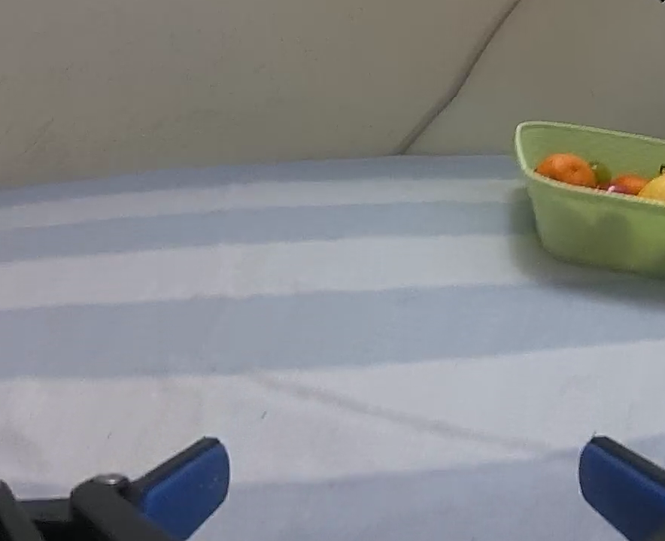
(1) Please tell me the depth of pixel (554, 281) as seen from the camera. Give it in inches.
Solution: 11.8 inches.
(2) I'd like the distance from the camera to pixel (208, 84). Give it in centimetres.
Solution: 47.3 centimetres.
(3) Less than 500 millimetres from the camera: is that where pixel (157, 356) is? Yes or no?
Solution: Yes.
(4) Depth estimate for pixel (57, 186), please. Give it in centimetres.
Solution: 47.2 centimetres.
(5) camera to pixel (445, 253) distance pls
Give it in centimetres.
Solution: 33.0 centimetres.
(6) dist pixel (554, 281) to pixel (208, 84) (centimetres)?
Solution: 34.1 centimetres.
